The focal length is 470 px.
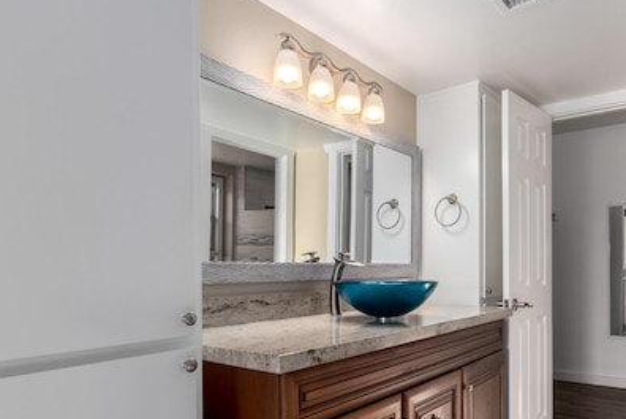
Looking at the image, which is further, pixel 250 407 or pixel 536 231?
pixel 536 231

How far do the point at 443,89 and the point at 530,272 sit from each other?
46.3 inches

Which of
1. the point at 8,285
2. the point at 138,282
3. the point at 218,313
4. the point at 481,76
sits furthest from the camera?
the point at 481,76

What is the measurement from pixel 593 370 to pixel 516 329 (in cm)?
241

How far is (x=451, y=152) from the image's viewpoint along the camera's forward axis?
267 centimetres

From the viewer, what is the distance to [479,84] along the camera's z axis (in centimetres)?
262

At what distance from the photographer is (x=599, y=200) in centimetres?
418

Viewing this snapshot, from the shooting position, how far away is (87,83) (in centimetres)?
95

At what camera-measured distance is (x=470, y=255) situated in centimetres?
253

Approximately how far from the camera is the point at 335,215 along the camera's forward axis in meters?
2.24

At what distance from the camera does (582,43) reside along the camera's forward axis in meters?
2.13

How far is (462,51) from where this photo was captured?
89.6 inches

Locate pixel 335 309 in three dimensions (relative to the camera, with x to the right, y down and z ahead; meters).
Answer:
(0.10, 0.43, 2.01)

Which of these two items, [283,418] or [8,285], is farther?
[283,418]

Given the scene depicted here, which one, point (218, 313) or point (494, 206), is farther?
point (494, 206)

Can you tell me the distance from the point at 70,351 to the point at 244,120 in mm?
1212

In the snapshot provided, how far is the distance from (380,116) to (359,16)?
1.69ft

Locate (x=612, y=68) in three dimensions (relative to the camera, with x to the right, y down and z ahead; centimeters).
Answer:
(159, -74, 239)

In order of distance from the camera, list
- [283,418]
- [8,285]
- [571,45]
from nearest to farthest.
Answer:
[8,285] → [283,418] → [571,45]

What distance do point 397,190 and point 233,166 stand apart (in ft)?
3.54

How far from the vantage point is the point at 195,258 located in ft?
3.56

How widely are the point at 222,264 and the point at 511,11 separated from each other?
151 centimetres

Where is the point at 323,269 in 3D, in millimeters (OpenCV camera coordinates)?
(54, 278, 2144)
